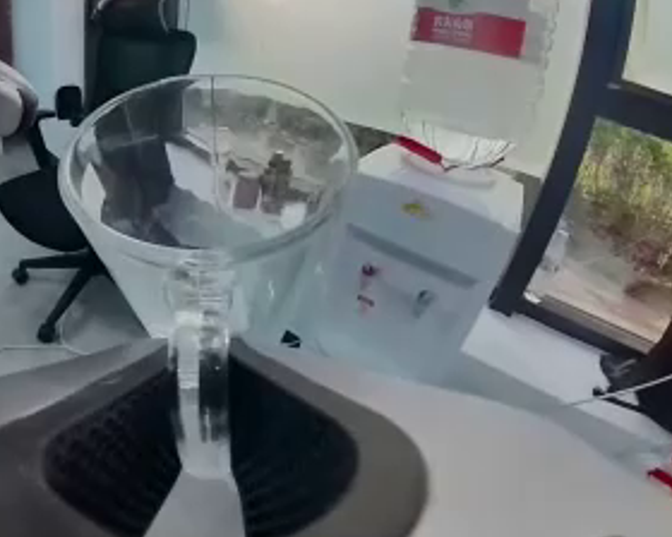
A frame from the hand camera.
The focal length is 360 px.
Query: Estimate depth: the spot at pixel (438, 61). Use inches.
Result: About 21.2 in.
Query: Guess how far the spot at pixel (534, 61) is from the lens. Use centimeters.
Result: Depth: 50.5 cm.
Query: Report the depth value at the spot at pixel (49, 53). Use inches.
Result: Around 60.6 in.
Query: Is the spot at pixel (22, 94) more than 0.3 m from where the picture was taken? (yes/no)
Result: No.
